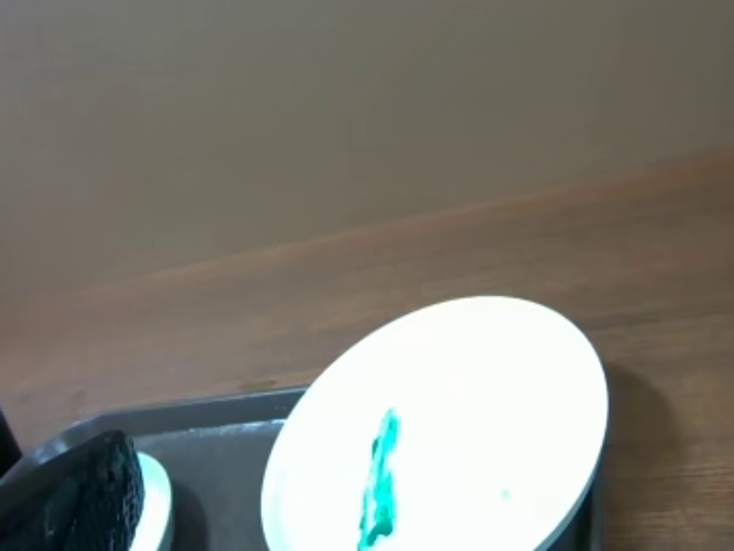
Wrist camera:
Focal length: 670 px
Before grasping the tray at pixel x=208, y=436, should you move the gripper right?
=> No.
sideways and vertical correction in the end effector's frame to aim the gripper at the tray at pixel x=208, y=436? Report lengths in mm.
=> 169mm left and 243mm down.
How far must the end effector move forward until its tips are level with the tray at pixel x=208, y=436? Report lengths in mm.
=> 268mm.
